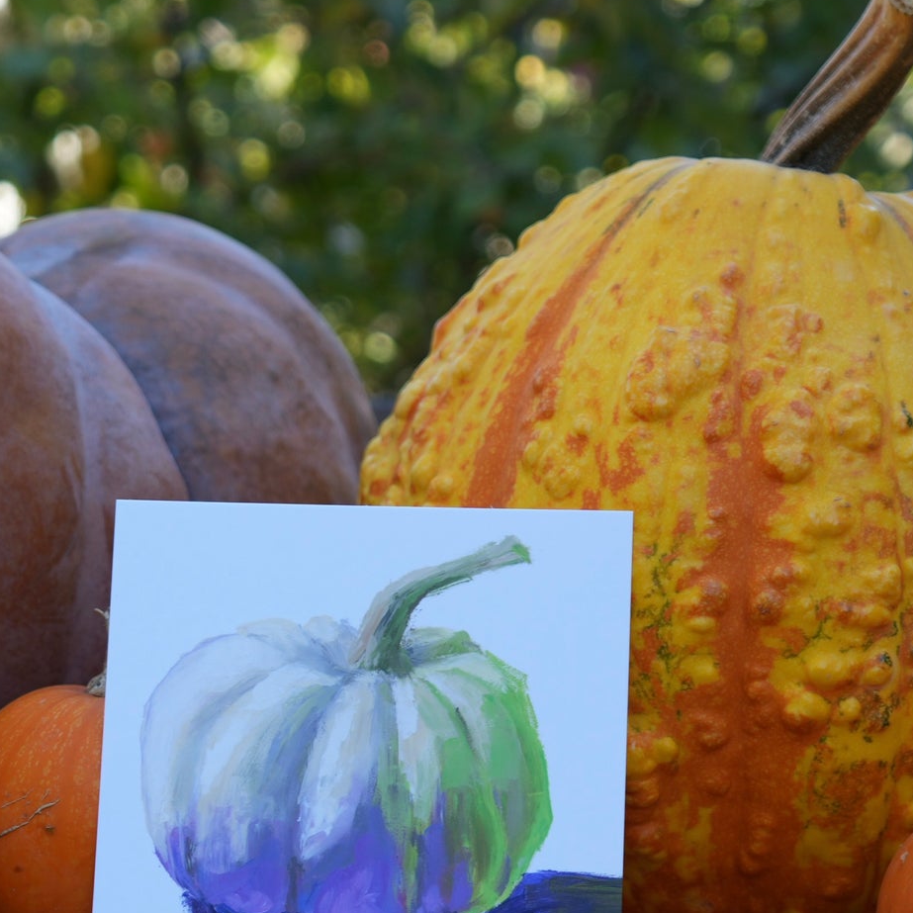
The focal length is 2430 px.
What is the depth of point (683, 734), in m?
0.718
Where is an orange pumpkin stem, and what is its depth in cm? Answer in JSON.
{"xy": [858, 75], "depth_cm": 77.4}
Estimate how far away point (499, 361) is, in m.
0.763
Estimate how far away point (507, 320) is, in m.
0.770
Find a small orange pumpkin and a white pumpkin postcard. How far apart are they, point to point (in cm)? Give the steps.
Small orange pumpkin: at (32, 828), depth ≈ 71.2 cm
White pumpkin postcard: at (366, 767), depth ≈ 70.1 cm
Offset across the image ≈ 9.9 cm
Depth offset = 71.2 - 70.1 = 1.1 cm
Total distance = sqrt(offset across the image^2 + depth offset^2) = sqrt(9.9^2 + 1.1^2) = 10.0 cm
